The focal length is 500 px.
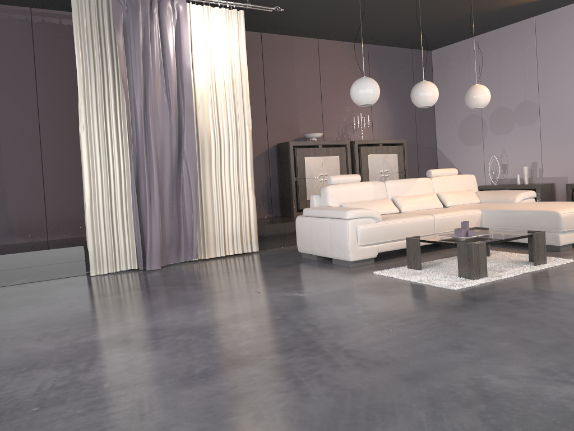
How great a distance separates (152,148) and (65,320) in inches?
86.4

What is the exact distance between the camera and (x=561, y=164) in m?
7.08

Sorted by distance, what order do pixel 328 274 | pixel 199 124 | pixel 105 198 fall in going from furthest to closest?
pixel 199 124, pixel 105 198, pixel 328 274

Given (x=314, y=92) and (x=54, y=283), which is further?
(x=314, y=92)

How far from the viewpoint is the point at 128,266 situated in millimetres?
5136

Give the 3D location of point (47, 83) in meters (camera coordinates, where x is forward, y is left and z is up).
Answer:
(5.81, 2.80, 1.26)

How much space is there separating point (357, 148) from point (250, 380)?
581 cm

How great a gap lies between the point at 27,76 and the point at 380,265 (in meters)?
4.48

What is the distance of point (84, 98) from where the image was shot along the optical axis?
16.2 feet

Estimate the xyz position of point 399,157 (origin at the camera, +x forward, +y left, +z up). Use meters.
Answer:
(8.04, -1.83, 0.54)

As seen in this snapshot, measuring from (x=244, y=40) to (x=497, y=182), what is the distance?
15.6ft

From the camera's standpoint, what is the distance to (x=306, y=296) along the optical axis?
3582mm

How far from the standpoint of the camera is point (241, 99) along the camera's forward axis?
5.79 m

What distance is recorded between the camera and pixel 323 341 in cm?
257

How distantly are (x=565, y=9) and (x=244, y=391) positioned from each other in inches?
281

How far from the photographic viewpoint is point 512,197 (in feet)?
19.0

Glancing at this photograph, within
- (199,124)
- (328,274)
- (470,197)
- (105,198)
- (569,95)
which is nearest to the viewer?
(328,274)

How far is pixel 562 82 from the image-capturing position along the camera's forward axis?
6.98 meters

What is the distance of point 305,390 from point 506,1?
627 centimetres

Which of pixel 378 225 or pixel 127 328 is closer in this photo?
pixel 127 328

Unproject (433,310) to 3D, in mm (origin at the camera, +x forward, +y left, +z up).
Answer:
(3014, -890, -726)

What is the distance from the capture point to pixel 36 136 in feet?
18.9

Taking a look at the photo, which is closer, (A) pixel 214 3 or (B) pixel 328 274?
(B) pixel 328 274
